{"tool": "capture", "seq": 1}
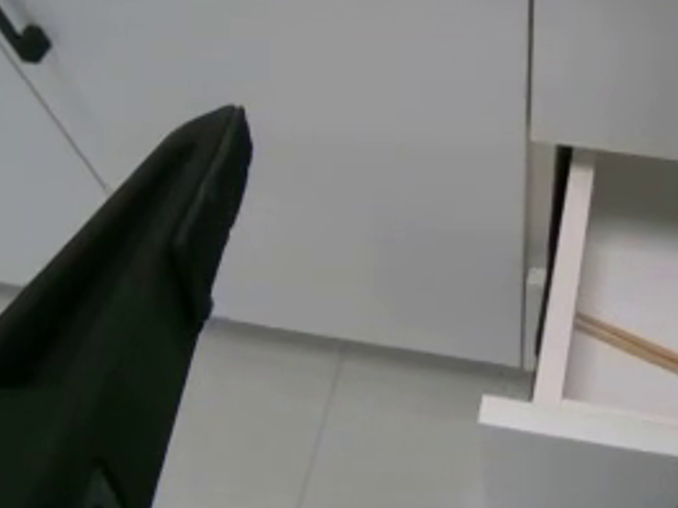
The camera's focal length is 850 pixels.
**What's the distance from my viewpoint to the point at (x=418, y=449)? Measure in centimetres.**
98.0

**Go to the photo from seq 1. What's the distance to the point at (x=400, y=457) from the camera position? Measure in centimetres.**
98.0

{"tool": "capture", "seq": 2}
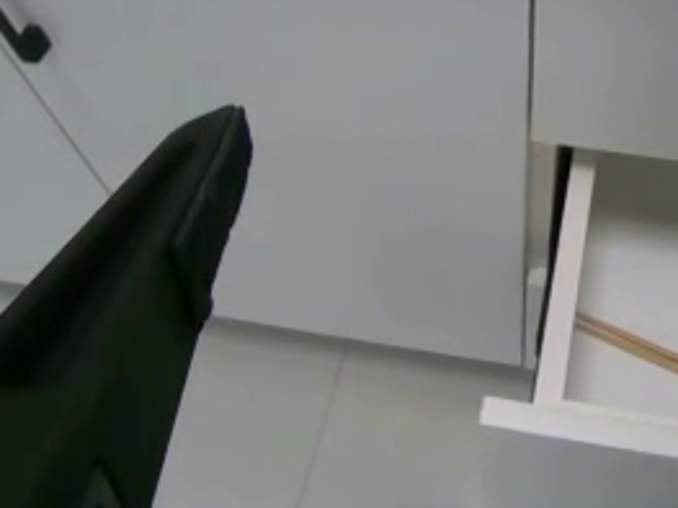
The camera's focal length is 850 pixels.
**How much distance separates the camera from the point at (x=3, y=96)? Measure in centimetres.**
69.4

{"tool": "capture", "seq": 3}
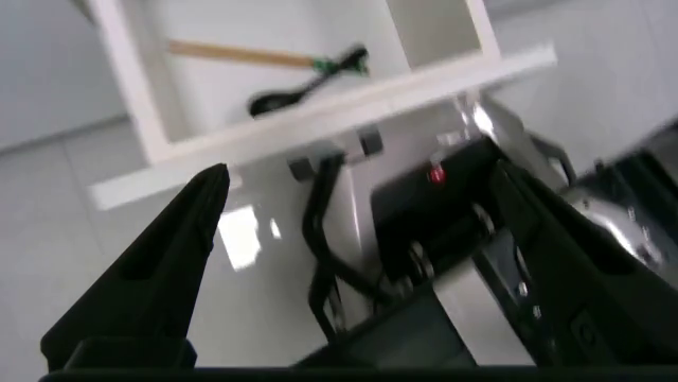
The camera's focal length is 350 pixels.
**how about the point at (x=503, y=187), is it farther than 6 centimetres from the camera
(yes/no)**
yes

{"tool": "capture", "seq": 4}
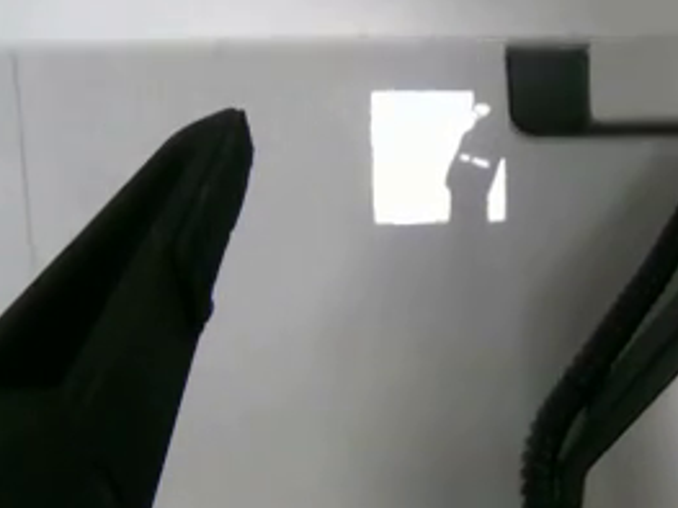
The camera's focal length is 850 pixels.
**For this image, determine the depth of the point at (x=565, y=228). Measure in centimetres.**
28.0

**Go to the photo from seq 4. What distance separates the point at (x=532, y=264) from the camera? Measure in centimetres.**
28.5

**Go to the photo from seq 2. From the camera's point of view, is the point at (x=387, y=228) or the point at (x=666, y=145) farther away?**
point at (x=387, y=228)

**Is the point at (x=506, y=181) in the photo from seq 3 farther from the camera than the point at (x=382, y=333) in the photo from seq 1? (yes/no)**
no

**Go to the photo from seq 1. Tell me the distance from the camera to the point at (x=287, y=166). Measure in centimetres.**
67.0

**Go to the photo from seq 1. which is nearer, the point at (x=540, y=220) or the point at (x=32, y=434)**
point at (x=32, y=434)

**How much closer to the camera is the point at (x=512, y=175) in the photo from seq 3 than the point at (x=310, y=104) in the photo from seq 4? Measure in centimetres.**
17.7

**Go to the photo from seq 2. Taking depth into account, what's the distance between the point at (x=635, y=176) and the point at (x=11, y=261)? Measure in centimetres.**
64.9

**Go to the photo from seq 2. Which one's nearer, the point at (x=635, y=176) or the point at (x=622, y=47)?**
point at (x=622, y=47)

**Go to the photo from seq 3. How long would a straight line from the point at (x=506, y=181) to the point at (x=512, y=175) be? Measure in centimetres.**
0.3

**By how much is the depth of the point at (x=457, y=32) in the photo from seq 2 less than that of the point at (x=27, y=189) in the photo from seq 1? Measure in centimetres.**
33.0

